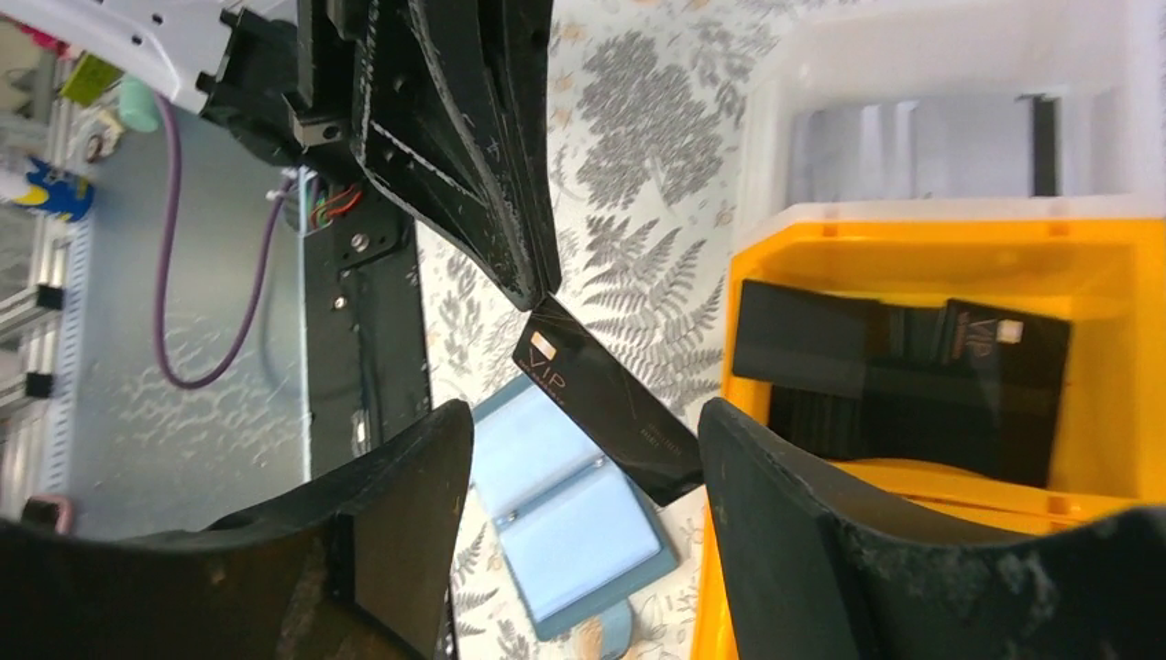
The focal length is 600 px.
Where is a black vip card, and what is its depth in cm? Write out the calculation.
Pixel: (593, 388)
Opposite edges: (528, 323), (694, 488)
Apparent size = sqrt((694 - 528)^2 + (488 - 323)^2) = 234 px
Real size: about 8.0 cm
Distance = focal length * real size / apparent size = 600 * 8.0 / 234 = 20.5 cm
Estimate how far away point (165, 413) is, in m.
0.571
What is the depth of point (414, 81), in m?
0.188
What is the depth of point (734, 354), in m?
0.313
